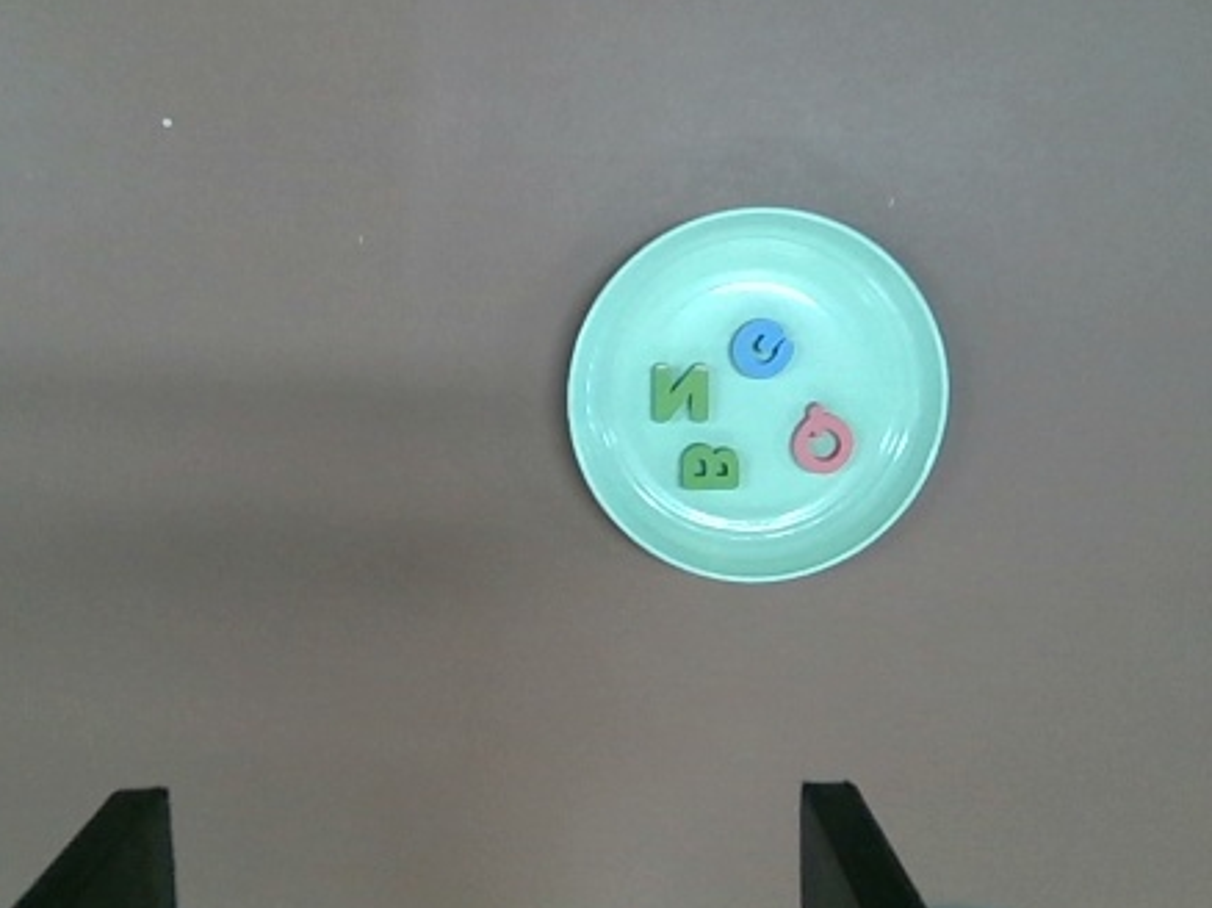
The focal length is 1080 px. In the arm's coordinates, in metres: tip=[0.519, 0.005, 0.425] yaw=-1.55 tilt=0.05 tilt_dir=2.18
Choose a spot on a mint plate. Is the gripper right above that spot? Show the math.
Mint plate: pixel (773, 532)
Spot straight below the gripper: (564, 409)
Offset right in the picture ≈ 0.115 m
Offset up in the picture ≈ -0.068 m
Picture right, in the arm's axes = (cos(yaw), sin(yaw)) = (cos(-1.55), sin(-1.55)) = (0.021, -1.000)
Picture up, in the arm's axes = (-sin(yaw), cos(yaw)) = (1.000, 0.021)
Move = offset right × picture right + offset up × picture up = 0.115 × (0.021, -1.000) + (-0.068) × (1.000, 0.021) = (-0.066, -0.116) m
Goal = tip + move = (0.519, 0.005) + (-0.066, -0.116) = (0.453, -0.111) m
Length of the move = √((-0.066)² + (-0.116)²) = 0.133 m
Lined up (within 0.02 m)? 0.133 ≥ 0.02, so no
